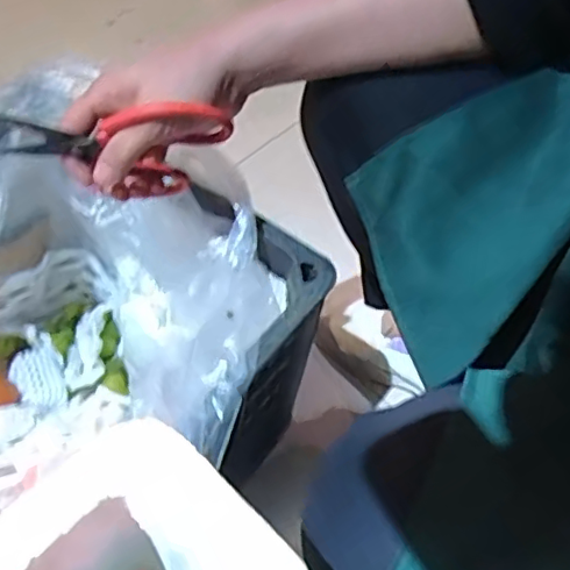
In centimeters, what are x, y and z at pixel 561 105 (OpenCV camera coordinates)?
(17.1, -11.2, 43.3)

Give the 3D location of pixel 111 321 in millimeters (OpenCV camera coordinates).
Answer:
(-184, 39, 702)

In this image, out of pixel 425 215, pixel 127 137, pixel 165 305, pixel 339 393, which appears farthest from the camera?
pixel 339 393

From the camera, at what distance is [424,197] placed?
1.453 feet

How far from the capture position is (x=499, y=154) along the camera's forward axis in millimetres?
438

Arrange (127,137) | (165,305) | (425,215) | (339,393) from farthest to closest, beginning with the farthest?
(339,393) → (165,305) → (425,215) → (127,137)

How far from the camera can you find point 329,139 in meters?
0.455

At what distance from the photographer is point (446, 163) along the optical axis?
1.443ft

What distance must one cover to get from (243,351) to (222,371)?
2.4 centimetres

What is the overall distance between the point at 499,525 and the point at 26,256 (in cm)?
54.7

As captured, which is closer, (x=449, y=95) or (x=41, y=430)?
(x=449, y=95)

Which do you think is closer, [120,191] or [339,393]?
[120,191]

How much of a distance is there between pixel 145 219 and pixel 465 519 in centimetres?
39.5

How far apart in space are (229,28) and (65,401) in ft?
1.340

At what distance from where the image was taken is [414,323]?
1.449ft

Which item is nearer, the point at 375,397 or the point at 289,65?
the point at 289,65

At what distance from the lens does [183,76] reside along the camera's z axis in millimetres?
405

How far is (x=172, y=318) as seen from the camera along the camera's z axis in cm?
59.1

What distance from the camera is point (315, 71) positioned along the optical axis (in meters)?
0.430

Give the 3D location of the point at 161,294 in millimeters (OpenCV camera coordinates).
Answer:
(-111, 9, 595)

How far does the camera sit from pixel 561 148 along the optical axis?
43.2 centimetres

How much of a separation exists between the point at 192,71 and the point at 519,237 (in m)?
0.227

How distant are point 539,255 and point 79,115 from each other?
0.985 feet
